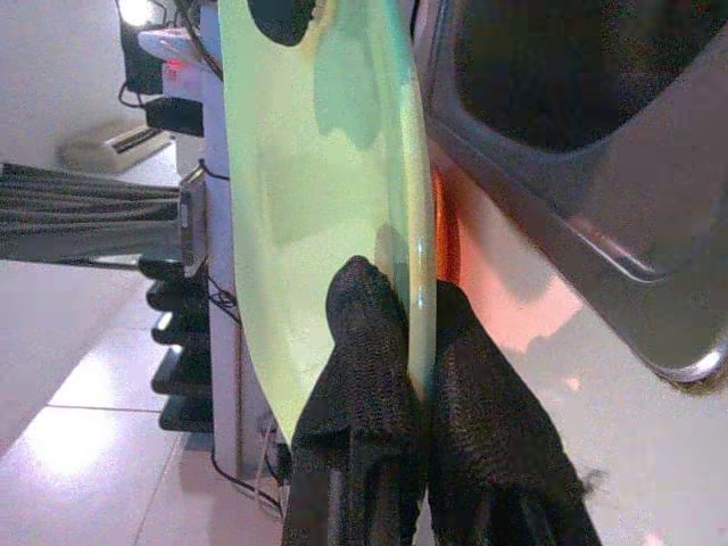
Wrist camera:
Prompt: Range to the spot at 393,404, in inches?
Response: 2.4 in

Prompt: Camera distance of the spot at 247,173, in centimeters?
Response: 22.0 cm

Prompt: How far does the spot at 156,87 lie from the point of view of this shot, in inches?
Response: 21.3 in

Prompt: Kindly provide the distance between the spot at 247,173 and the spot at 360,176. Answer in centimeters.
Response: 10.3 cm

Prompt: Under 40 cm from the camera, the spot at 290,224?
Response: yes

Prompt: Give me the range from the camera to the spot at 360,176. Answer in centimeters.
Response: 13.5 cm

